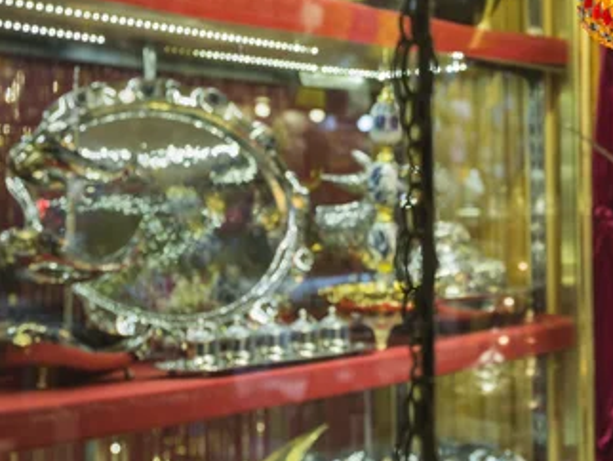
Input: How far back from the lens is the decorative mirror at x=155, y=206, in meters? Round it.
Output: Along the camera's viewing axis, the decorative mirror at x=155, y=206 is 2.1 m out.
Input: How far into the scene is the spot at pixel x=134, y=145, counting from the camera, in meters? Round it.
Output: Looking through the camera, the spot at pixel x=134, y=145 is about 2.1 m away.
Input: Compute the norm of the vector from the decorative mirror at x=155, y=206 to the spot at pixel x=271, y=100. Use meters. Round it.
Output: The distance of the decorative mirror at x=155, y=206 from the spot at pixel x=271, y=100 is about 0.3 m.
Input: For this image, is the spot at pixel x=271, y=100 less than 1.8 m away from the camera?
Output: No.
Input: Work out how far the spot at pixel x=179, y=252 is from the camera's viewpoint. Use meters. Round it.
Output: From the viewpoint of this photo, the spot at pixel x=179, y=252 is 2.2 m away.
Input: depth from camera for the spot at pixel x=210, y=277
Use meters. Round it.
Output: The range from the camera to the spot at pixel x=210, y=277 is 2.2 m.
